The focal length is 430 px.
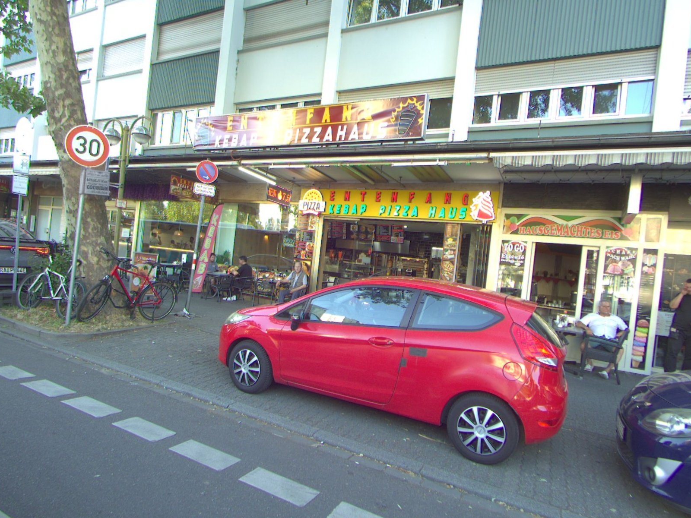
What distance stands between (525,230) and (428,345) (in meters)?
6.06

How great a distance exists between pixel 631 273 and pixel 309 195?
7.22 m

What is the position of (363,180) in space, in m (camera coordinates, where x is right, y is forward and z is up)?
(0.42, 10.51, 1.85)

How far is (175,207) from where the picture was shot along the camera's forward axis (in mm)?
17017

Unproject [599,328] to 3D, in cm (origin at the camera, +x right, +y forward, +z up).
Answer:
(457, 792, -121)

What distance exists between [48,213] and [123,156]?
10610 mm

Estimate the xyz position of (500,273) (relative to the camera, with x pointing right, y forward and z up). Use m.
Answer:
(3.27, 9.19, -0.29)

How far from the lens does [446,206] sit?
31.7 ft

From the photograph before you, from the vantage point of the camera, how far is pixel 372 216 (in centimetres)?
1051

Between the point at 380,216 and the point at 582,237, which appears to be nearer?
the point at 582,237

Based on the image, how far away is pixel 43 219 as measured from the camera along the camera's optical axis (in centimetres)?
1771

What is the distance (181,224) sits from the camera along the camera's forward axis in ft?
70.7

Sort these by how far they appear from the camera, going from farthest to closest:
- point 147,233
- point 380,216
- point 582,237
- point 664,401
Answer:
point 147,233
point 380,216
point 582,237
point 664,401

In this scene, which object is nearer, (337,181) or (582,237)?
(582,237)

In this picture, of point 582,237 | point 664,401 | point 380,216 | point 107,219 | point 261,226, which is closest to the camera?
point 664,401

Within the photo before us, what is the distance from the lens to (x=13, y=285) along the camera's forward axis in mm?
7390

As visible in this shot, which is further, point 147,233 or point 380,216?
point 147,233

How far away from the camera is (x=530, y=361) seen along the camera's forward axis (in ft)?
11.9

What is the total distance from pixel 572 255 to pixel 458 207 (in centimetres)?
536

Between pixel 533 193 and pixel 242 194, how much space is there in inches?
305

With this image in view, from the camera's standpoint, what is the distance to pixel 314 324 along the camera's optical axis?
440cm

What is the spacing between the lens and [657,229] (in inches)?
315

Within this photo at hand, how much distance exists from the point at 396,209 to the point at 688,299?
562cm
